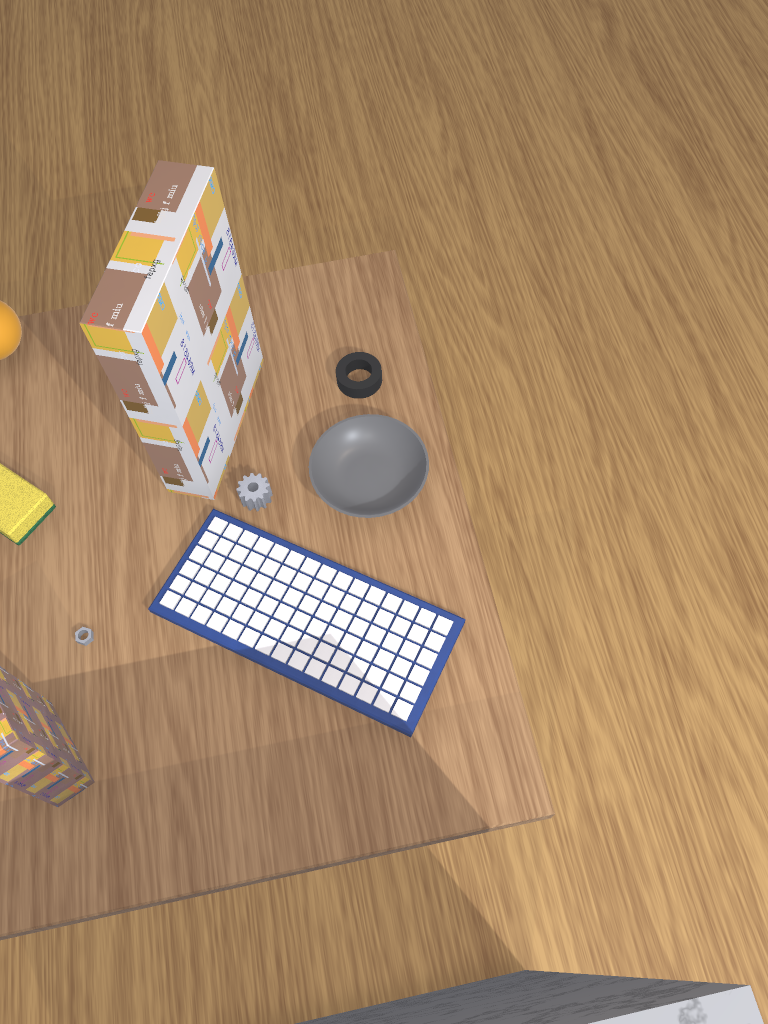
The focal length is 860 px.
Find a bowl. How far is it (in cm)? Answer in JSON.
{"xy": [368, 466], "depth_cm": 97.0}
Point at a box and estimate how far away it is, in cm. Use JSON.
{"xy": [178, 328], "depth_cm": 77.8}
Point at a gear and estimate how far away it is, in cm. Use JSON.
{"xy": [254, 492], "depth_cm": 93.7}
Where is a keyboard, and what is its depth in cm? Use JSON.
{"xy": [310, 620], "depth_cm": 87.6}
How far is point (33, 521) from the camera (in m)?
0.941
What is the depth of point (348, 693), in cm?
83.7
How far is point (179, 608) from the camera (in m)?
0.883
